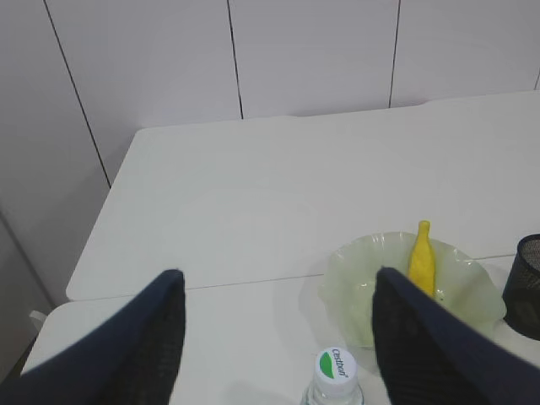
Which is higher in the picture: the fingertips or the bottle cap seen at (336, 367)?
The fingertips.

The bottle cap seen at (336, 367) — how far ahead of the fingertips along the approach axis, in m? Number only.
0.137

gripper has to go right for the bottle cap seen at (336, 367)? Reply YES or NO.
YES.

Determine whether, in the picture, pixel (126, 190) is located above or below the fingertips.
Above.

